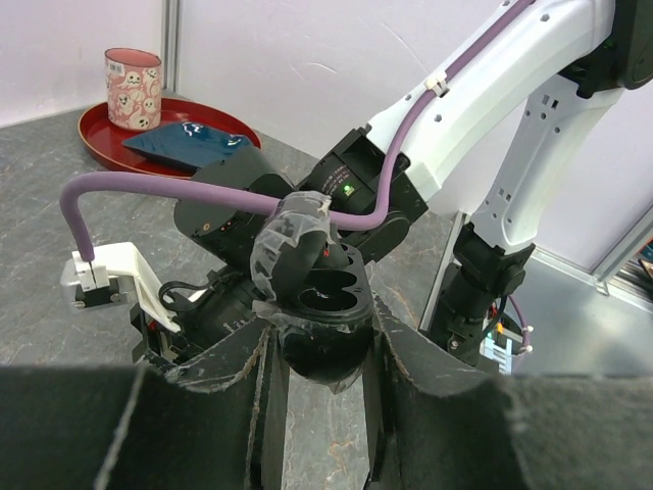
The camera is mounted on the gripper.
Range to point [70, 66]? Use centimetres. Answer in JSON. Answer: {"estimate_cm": 71.6}
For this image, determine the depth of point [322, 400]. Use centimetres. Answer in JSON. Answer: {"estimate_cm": 41.4}
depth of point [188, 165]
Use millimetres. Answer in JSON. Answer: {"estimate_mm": 638}
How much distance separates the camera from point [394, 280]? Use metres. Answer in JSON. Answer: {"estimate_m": 0.600}
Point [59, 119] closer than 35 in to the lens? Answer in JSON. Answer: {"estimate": true}
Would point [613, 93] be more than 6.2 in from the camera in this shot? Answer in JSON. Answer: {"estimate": true}
